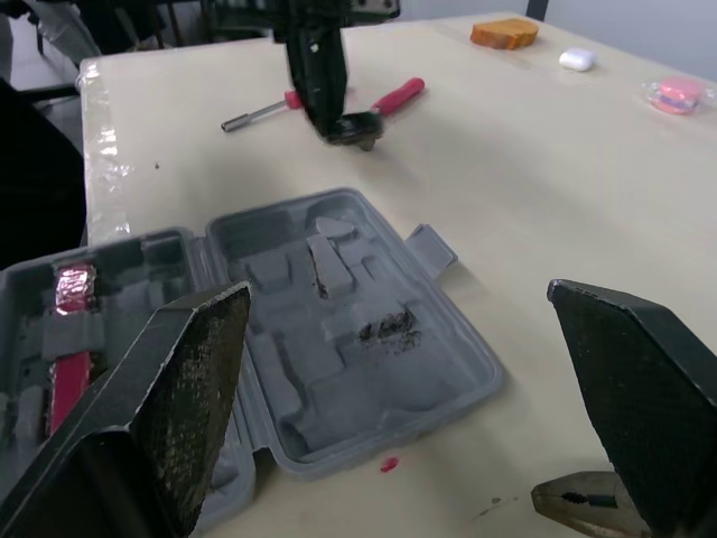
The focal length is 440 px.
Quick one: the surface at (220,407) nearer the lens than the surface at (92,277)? Yes
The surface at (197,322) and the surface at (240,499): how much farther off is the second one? 0.107 m
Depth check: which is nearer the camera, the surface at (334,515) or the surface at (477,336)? The surface at (334,515)
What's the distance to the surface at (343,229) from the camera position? 0.323 m
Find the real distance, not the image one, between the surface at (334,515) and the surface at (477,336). 0.117 m
